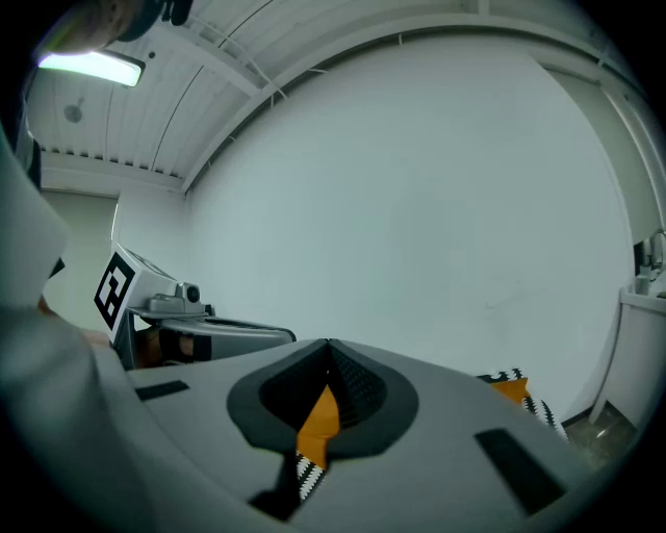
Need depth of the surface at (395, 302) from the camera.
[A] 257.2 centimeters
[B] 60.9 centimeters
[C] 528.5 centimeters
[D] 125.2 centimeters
B
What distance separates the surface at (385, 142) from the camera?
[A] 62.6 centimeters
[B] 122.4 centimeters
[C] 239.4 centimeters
A
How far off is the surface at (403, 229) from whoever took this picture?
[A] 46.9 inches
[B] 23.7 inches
B
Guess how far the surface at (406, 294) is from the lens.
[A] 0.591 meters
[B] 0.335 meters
A
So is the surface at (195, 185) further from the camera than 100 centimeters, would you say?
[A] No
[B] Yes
B
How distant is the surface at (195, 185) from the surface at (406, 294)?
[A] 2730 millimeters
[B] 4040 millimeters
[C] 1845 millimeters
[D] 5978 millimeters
A
